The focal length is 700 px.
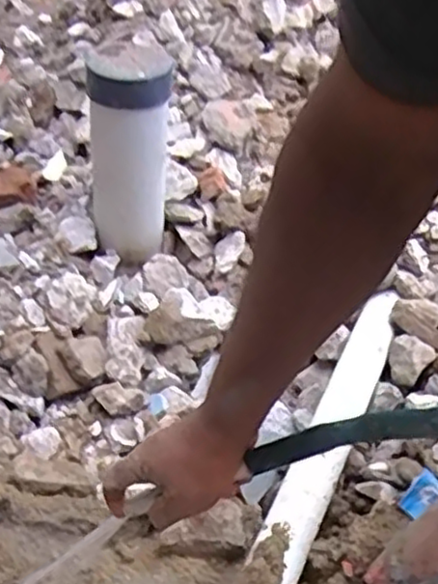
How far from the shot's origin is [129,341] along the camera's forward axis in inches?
41.03

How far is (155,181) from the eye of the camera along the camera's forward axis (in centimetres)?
113.5

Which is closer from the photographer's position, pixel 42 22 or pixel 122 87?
pixel 122 87

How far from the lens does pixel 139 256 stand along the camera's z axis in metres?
1.156

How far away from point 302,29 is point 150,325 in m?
0.708

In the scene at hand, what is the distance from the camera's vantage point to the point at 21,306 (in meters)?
1.002

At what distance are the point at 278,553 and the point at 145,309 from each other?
1.490 feet

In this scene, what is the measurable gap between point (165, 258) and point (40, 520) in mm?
456

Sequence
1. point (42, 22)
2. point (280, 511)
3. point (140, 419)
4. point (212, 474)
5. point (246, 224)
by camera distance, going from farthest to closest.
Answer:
point (42, 22) → point (246, 224) → point (140, 419) → point (280, 511) → point (212, 474)

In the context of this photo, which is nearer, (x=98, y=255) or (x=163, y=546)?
(x=163, y=546)

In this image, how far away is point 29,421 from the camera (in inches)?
36.82

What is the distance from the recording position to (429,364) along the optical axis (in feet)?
3.239

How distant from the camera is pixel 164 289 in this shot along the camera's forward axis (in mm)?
1108

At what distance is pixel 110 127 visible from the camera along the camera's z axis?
3.526 ft

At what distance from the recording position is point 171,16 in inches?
51.87

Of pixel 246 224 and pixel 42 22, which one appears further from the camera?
pixel 42 22

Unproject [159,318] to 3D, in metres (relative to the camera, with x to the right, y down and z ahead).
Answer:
(-0.089, 0.039, 1.037)

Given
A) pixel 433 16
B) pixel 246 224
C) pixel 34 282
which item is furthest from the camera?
pixel 246 224

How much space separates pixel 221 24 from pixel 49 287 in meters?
0.636

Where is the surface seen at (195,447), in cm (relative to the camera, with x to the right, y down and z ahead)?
(-1.7, 11.2, 50.2)

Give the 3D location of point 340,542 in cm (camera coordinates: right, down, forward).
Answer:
(14.4, 30.1, 84.1)

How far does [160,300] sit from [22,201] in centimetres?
28.3

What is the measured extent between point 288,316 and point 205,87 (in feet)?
3.074
